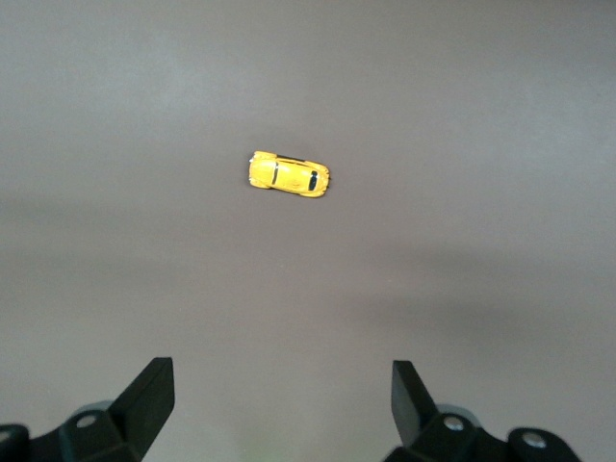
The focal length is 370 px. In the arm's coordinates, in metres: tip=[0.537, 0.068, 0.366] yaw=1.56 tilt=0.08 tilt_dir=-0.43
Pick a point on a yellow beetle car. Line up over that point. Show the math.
Yellow beetle car: at (300, 177)
Spot straight below the gripper: (308, 225)
Error right in the picture ≈ -0.009 m
Error up in the picture ≈ 0.068 m
Picture right, in the arm's axes = (cos(yaw), sin(yaw)) = (cos(1.56), sin(1.56)) = (0.011, 1.000)
Picture up, in the arm's axes = (-sin(yaw), cos(yaw)) = (-1.000, 0.011)
Move = error right × picture right + error up × picture up = -0.009 × (0.011, 1.000) + 0.068 × (-1.000, 0.011) = (-0.068, -0.008) m
New position = tip + move = (0.537, 0.068) + (-0.068, -0.008) = (0.469, 0.060) m
Distance to move = √((-0.068)² + (-0.008)²) = 0.068 m
Lined up before the move (within 0.02 m)? 0.068 ≥ 0.02, so no
